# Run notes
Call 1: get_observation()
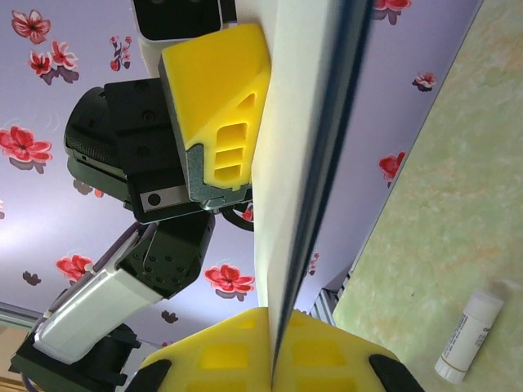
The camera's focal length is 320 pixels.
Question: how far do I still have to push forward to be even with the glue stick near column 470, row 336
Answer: 15.6 centimeters

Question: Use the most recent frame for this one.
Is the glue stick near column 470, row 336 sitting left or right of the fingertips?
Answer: Right

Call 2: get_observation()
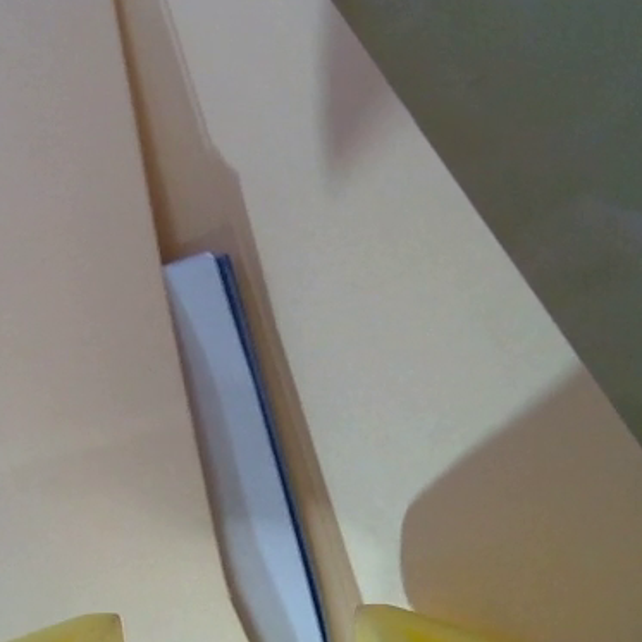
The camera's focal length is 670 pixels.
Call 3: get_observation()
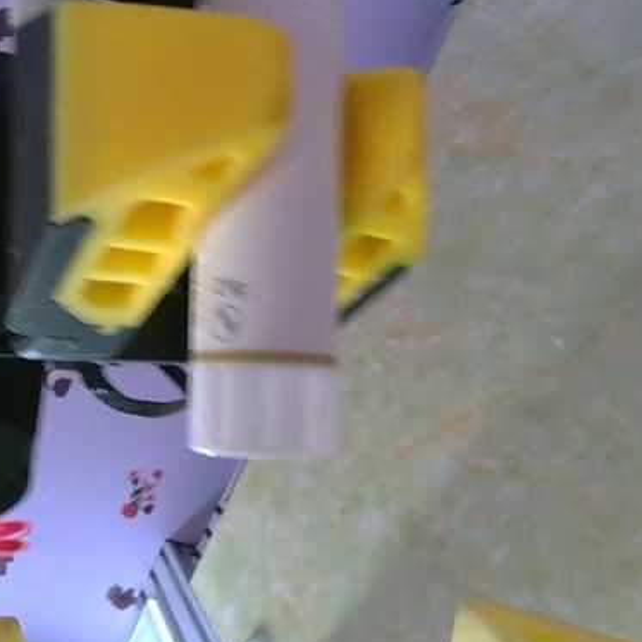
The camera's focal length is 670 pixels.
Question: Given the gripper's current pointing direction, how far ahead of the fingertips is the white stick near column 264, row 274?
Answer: 3.2 centimeters

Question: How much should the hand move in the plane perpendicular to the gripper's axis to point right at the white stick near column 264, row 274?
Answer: 0.4 centimeters to the right / 4.3 centimeters up

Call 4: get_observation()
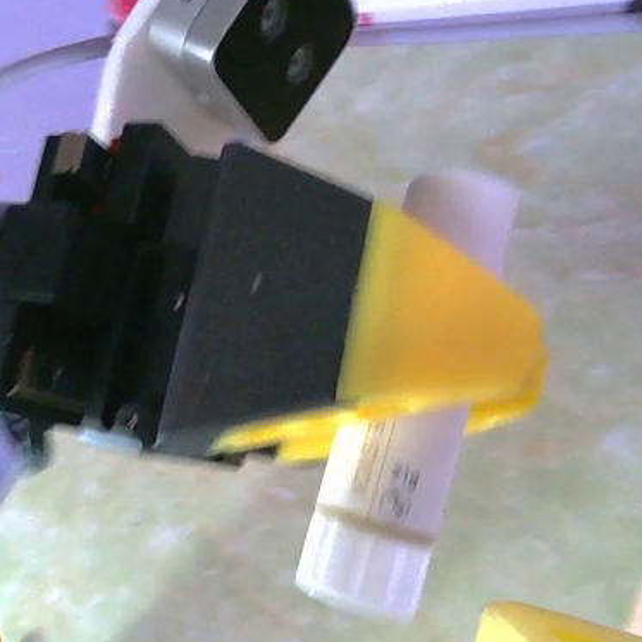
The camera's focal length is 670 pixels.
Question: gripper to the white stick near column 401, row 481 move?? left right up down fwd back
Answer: 3.2 centimeters to the right / 0.1 centimeters up / 3.8 centimeters forward

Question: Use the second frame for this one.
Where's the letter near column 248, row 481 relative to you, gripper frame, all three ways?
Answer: 0.2 centimeters to the right / 1.1 centimeters up / 2.3 centimeters forward

